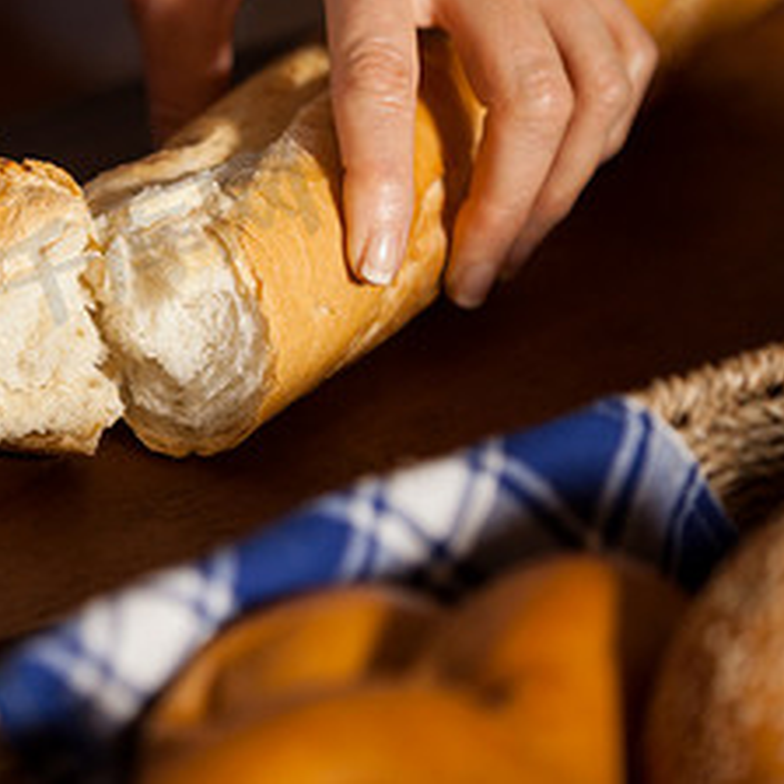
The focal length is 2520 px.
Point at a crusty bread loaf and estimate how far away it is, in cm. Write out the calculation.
Position in the image: (260, 253)
Edge pixels: (127, 421), (446, 47)
Size in pixels = sqrt((446 - 127)**2 + (421 - 47)**2) = 492 px
Physical size ~ 14.4 cm
Distance from the camera = focal length * physical size / size in pixels = 2520 * 14.4 / 492 = 73.8 cm
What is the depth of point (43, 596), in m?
0.695
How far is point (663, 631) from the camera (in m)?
0.528
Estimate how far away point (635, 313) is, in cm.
82.0
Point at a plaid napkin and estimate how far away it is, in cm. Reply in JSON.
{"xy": [369, 540], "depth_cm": 53.7}
